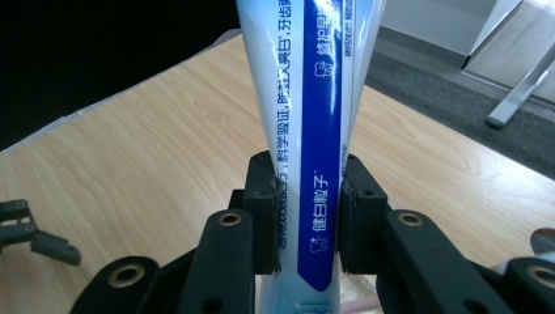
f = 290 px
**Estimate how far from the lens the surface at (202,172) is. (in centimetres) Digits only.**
35

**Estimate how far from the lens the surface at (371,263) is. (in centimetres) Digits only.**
8

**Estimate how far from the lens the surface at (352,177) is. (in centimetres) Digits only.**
8

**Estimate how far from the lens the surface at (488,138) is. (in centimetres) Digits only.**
112

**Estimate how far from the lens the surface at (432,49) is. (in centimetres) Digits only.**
148

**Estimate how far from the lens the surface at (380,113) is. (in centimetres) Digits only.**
40

